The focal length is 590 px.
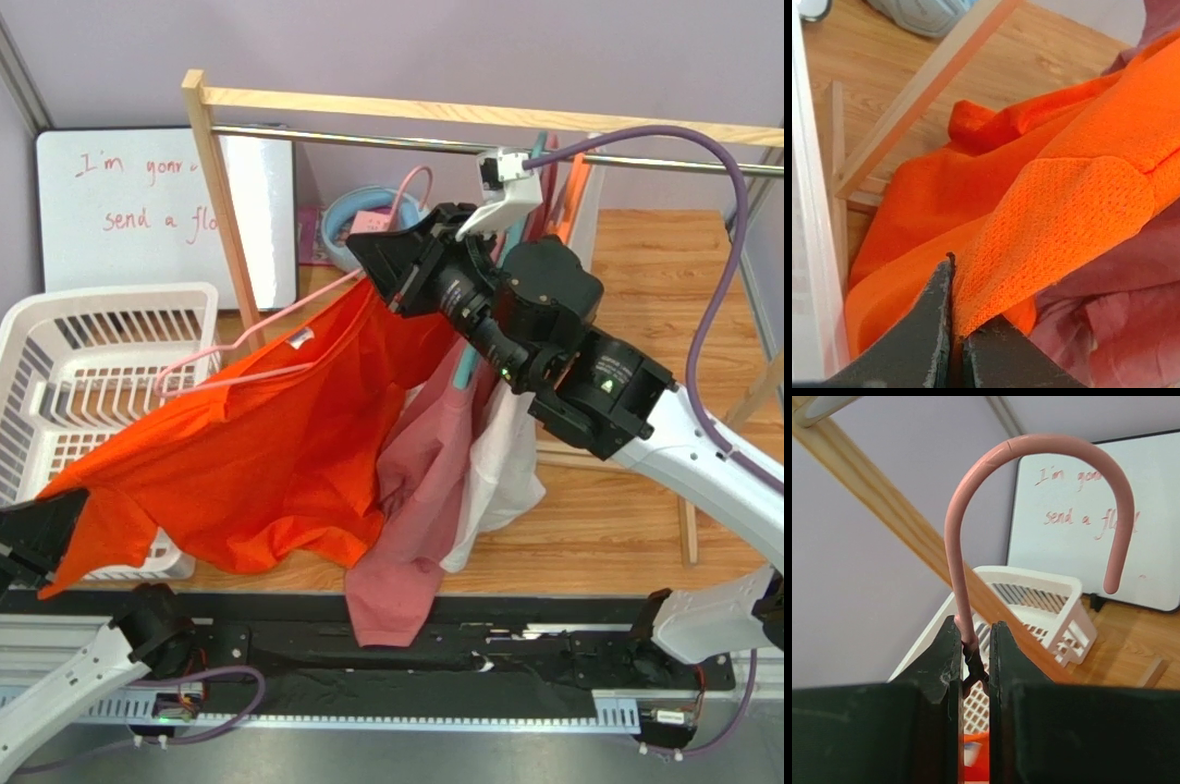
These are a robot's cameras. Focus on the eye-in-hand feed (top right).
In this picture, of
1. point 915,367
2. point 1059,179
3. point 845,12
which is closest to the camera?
point 915,367

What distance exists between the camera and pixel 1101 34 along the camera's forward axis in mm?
1131

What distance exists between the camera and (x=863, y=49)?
69.5 centimetres

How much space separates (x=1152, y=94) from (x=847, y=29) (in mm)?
621

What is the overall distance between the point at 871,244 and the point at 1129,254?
21.2 cm

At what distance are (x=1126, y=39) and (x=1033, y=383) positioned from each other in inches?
46.29

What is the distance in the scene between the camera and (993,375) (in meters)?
0.080

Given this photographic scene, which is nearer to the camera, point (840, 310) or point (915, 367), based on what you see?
point (915, 367)

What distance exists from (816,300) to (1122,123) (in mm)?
237

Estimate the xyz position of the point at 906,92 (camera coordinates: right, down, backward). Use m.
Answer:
(-0.063, -0.080, -0.466)

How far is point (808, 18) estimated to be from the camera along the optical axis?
0.627m

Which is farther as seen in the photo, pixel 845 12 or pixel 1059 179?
pixel 845 12

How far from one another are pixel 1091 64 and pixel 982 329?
984mm

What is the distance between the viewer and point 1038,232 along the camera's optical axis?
11.7 cm

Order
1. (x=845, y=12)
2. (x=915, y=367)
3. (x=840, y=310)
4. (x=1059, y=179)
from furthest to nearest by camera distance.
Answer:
(x=845, y=12)
(x=840, y=310)
(x=1059, y=179)
(x=915, y=367)

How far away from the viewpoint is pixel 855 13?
2.369 ft

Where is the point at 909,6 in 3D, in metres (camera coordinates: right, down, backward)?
(-0.095, -0.232, -0.725)

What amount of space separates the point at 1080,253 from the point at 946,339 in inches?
1.30

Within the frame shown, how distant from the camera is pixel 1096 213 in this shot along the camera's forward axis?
118mm

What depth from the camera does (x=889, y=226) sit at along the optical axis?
48.2cm

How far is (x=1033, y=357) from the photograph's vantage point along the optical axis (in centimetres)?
8.8

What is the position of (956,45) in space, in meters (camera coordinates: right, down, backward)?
(-0.021, -0.102, -0.405)
